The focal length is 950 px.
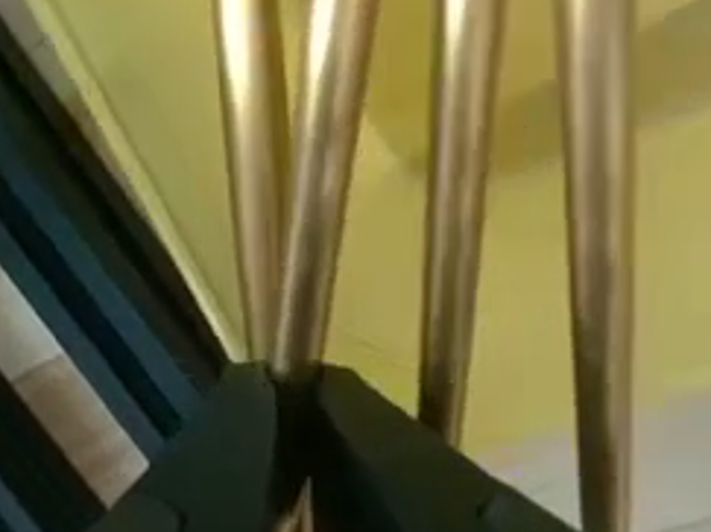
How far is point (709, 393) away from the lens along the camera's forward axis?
0.179 m

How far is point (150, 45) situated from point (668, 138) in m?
0.089

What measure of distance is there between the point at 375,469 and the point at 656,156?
102mm

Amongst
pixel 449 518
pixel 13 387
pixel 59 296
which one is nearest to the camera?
pixel 449 518

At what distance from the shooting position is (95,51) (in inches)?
6.70

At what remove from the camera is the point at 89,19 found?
0.168 meters

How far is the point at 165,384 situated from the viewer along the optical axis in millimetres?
177

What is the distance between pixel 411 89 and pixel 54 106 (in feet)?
0.219

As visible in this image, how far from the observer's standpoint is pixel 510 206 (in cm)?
16.9

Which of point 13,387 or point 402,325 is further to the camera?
point 13,387

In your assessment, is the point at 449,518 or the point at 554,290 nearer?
the point at 449,518

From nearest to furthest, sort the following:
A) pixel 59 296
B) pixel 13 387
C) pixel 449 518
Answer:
pixel 449 518, pixel 59 296, pixel 13 387

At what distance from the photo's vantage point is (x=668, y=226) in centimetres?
16.7

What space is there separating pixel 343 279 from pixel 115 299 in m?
0.043

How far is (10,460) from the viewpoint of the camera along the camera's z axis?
7.77 inches

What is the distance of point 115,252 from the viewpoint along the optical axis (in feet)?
0.561

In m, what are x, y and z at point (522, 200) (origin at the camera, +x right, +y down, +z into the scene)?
(0.028, -0.011, 0.169)

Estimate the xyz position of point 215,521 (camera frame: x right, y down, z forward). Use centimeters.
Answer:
(-1.0, 1.8, 6.8)

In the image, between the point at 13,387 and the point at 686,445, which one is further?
the point at 13,387

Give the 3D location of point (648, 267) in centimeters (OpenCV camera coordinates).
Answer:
(4.9, 0.0, 17.1)

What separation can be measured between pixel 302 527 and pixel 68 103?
110 millimetres

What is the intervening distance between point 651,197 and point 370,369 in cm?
6.0

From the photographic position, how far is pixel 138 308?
0.172m
